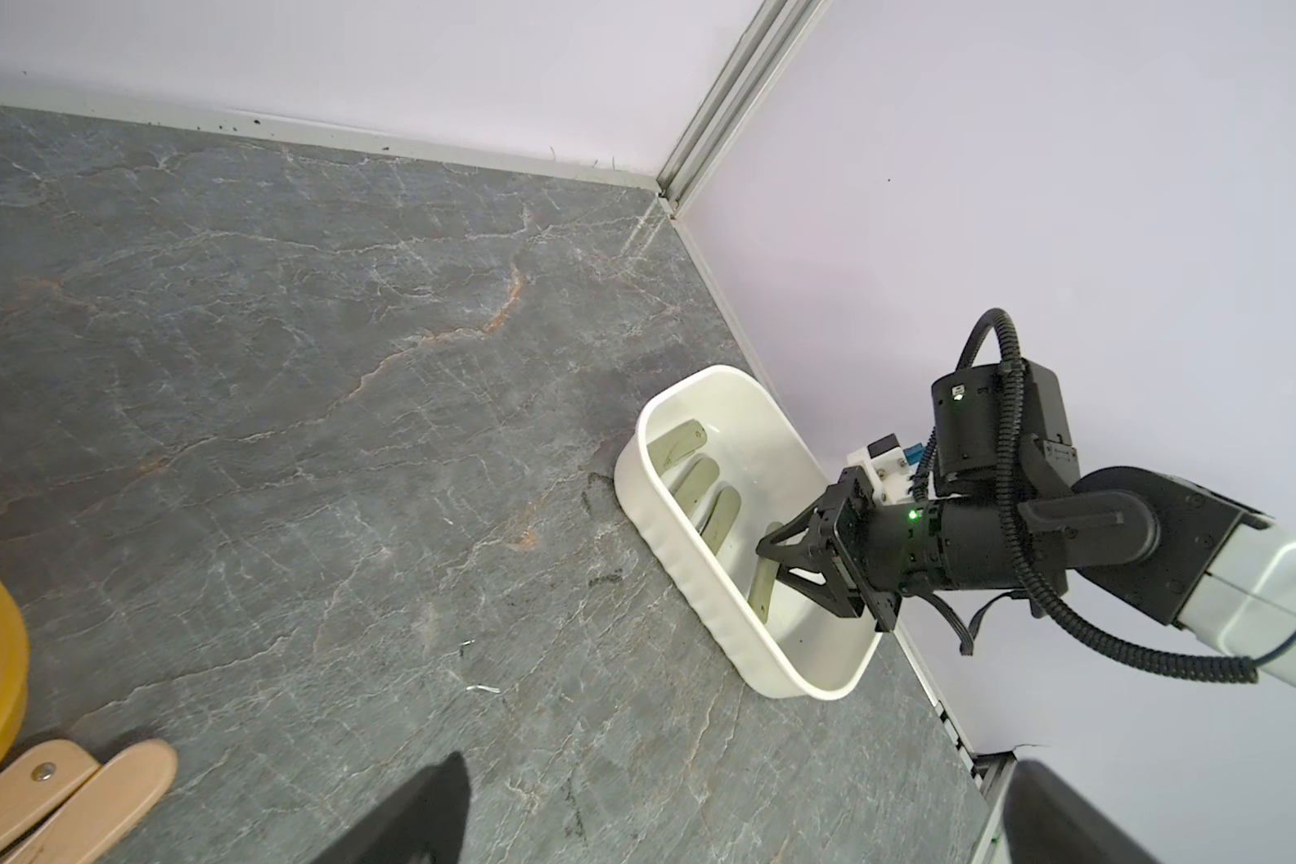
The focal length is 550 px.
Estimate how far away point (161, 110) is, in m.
0.341
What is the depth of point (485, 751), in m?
0.302
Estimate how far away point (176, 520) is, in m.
0.264
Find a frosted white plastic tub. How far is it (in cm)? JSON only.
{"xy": [752, 431], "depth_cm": 48.9}
